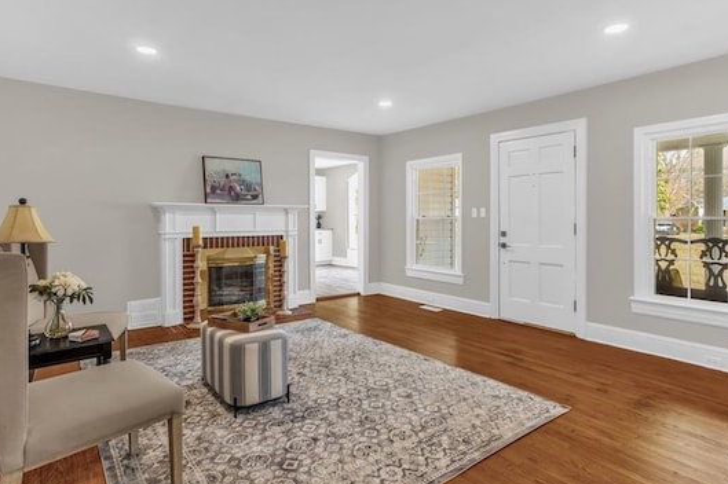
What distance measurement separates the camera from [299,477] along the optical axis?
6.64 ft

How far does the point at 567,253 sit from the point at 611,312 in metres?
0.71

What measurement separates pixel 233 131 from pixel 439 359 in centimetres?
379

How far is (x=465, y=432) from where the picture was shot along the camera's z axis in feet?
7.98

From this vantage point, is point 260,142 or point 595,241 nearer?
point 595,241

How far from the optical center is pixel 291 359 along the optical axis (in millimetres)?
3660

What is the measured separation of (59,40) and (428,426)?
375 centimetres

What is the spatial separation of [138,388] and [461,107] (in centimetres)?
444

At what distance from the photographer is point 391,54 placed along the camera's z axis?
3290 millimetres

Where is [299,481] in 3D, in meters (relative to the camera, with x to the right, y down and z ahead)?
(-0.30, 1.12, 2.00)

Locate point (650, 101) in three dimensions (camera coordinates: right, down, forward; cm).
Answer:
(263, -130, 369)

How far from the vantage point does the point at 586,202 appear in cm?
421

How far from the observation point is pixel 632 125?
3.83 meters

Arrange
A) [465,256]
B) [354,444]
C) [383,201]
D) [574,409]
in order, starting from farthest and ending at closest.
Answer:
1. [383,201]
2. [465,256]
3. [574,409]
4. [354,444]

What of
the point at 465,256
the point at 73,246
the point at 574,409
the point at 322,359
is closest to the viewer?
the point at 574,409

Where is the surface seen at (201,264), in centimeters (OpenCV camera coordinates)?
(-194, 26, 501)

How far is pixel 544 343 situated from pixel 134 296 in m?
4.43

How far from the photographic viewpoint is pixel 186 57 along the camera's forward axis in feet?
11.0

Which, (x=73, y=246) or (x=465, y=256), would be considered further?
(x=465, y=256)

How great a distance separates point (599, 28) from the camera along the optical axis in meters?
2.79

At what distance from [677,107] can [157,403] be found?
4.44m

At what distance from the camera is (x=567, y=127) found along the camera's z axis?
431cm

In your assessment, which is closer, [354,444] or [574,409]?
[354,444]
